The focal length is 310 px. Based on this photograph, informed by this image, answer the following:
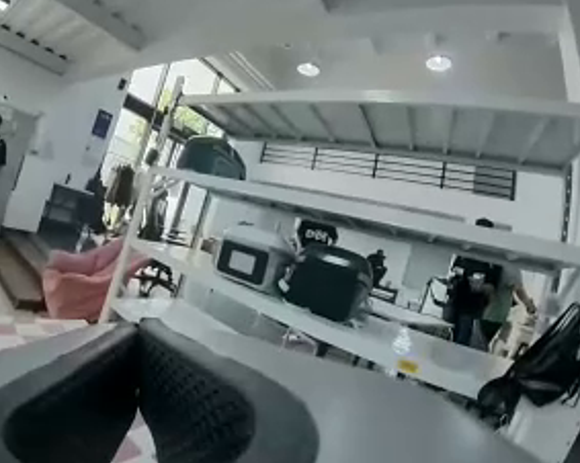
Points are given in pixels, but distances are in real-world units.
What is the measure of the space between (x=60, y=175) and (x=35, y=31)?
2158 millimetres

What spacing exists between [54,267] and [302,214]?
192.7cm

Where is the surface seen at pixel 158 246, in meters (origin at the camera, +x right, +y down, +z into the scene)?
(-0.691, 0.103, 1.599)

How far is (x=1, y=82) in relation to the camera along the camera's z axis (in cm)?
243.3

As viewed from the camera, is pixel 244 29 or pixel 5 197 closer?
pixel 244 29

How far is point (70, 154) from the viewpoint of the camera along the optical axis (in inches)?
144.46

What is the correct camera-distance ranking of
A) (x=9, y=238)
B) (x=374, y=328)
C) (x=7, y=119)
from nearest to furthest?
(x=374, y=328)
(x=7, y=119)
(x=9, y=238)

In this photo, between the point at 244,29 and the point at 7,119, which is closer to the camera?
the point at 244,29

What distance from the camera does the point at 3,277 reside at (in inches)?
79.85

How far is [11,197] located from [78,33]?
93.22 inches

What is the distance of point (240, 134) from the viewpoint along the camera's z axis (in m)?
2.052

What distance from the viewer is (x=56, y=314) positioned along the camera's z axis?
5.780 ft

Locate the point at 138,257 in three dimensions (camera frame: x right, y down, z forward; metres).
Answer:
(-1.108, 0.232, 2.171)

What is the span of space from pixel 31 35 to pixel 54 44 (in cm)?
33.6

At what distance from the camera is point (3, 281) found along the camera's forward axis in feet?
6.609

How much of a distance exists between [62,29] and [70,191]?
243.0 cm

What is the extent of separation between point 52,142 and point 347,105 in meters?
4.161

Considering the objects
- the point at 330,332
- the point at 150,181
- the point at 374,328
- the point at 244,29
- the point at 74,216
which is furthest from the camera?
the point at 74,216

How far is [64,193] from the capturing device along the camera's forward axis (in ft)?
12.065

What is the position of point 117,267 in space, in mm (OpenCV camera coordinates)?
(-911, 234, 1536)

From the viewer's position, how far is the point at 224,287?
51.94 inches

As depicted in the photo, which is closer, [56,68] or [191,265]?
[191,265]

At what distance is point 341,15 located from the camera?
179.9 cm
